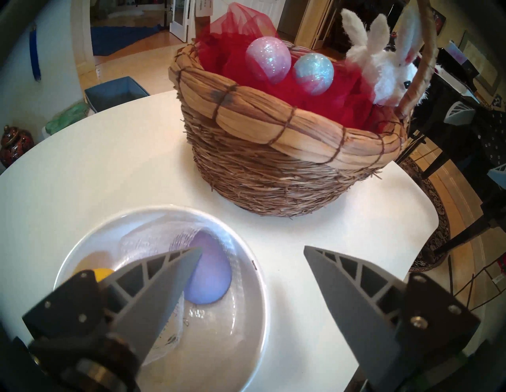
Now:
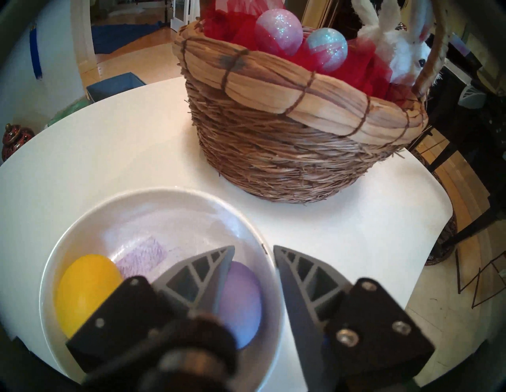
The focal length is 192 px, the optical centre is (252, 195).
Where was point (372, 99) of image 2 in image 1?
[347, 130]
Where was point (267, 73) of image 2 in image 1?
[252, 110]
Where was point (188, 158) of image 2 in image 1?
[183, 172]
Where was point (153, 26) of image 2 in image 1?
[152, 29]
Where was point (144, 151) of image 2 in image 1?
[141, 165]
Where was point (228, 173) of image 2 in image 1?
[220, 188]
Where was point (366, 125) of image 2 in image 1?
[341, 155]
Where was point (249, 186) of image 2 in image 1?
[240, 201]
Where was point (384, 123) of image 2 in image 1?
[358, 153]
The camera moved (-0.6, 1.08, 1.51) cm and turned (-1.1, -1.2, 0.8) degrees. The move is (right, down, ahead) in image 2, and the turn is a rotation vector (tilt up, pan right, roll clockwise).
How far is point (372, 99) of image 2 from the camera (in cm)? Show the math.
Match in image 1: (347, 130)
Lens distortion: too large to triangulate
Estimated depth ≈ 10.0 cm
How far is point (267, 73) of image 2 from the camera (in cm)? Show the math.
Match in image 1: (252, 110)
Lens distortion: too large to triangulate
Estimated depth ≈ 9.5 cm
